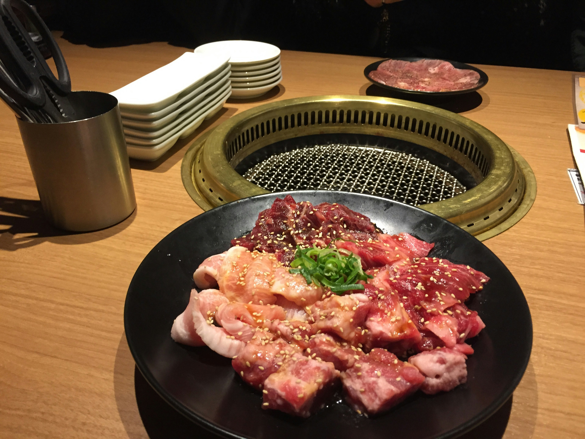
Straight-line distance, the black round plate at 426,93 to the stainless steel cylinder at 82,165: 42.3 cm.
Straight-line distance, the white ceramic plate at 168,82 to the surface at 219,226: 22.9 cm.
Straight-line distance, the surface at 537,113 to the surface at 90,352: 60.1 cm.
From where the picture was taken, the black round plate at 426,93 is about 66.5 cm away.
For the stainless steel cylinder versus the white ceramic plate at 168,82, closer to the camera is the stainless steel cylinder.
